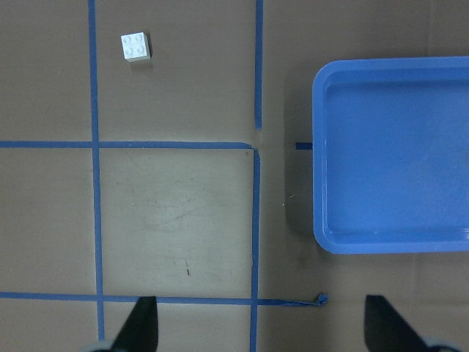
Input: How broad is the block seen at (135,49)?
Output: 36mm.
